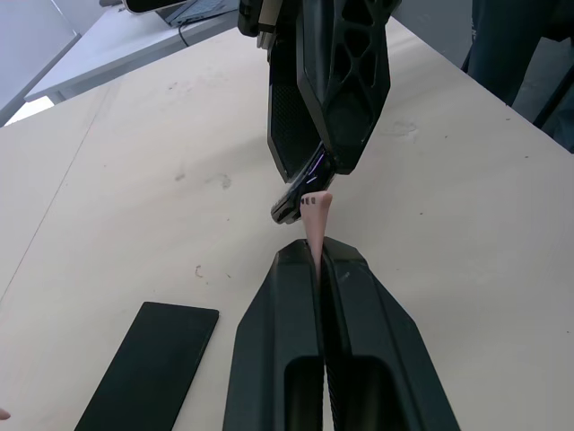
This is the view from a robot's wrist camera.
Input: is the camera less than 50mm away from the surface at (x=359, y=152)
Yes or no?
Output: no
Input: is the camera less than 600mm away from the surface at (x=434, y=103)
Yes or no?
Output: yes
Input: is the camera less than 200mm away from the surface at (x=366, y=25)
Yes or no?
Output: yes
Input: is the camera less than 300mm away from the surface at (x=471, y=267)
Yes or no?
Output: yes
Input: is the camera less than 200mm away from the surface at (x=315, y=220)
Yes or no?
Output: yes
